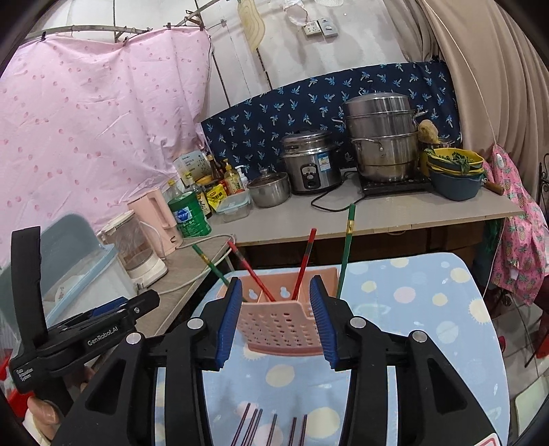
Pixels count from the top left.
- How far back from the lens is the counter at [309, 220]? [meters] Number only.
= 0.704
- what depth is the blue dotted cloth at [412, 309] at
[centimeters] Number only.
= 32.4
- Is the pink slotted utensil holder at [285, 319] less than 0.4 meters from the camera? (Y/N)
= Y
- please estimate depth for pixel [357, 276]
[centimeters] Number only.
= 45.8
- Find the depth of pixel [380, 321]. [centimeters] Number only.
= 33.2
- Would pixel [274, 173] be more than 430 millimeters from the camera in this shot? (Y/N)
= Y
